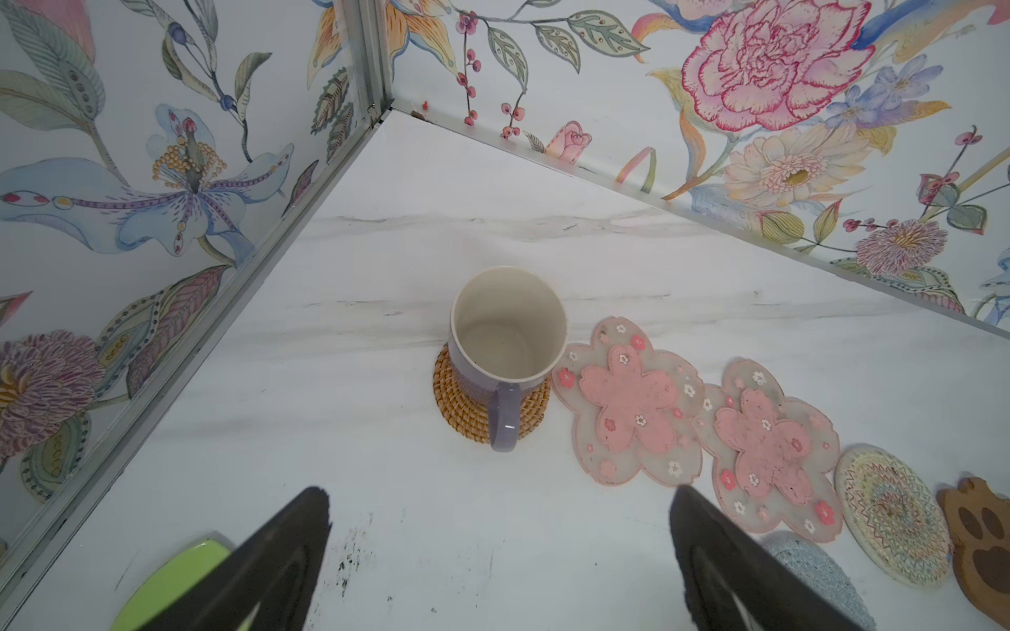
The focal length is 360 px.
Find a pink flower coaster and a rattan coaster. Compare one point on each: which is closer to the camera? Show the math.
Pink flower coaster: at (629, 388), depth ≈ 34.4 cm
Rattan coaster: at (464, 413), depth ≈ 30.5 cm
Comparison: 30.5 < 34.4
Answer: rattan coaster
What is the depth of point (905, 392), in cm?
39.7
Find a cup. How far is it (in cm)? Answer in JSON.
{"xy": [527, 321], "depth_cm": 30.7}
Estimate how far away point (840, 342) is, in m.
0.417
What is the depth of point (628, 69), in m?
0.405
